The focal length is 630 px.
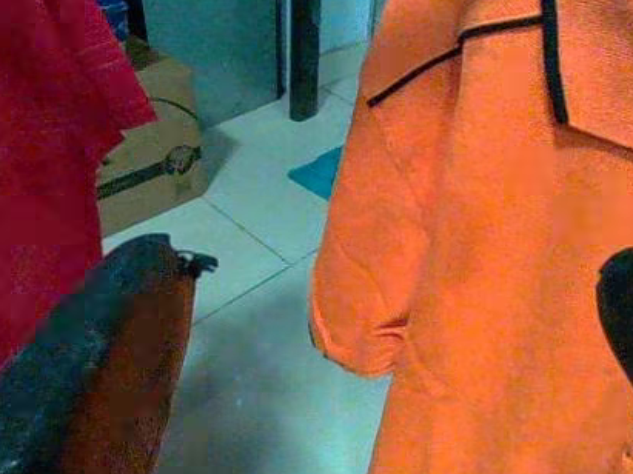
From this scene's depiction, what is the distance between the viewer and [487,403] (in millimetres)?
316

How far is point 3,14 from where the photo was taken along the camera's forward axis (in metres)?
0.323

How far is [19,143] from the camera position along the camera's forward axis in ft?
1.156

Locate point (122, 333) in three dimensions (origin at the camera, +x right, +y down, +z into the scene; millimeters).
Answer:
(-23, 11, 75)

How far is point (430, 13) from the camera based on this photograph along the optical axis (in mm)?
263

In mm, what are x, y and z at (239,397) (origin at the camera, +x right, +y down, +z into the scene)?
(-114, 240, 949)

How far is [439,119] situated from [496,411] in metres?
0.150

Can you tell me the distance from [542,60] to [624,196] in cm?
5.5

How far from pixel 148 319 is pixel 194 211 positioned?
120.9 centimetres

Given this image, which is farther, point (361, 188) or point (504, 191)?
point (361, 188)

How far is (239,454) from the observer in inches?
34.98

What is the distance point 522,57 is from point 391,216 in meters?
0.126

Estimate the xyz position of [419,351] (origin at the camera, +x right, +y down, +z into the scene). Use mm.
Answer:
(56, 62, 338)

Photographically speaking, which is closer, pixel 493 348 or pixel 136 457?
pixel 136 457

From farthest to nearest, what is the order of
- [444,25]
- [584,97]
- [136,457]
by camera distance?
1. [444,25]
2. [584,97]
3. [136,457]

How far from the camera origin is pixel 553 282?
24.9cm

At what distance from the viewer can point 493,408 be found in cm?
31.3

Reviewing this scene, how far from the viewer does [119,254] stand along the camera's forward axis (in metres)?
0.089

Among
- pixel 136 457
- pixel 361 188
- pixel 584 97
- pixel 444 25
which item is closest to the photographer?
pixel 136 457

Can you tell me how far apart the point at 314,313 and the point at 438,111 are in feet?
0.609

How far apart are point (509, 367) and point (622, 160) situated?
127mm

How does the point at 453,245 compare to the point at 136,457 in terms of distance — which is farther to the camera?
the point at 453,245

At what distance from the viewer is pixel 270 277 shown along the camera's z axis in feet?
3.693
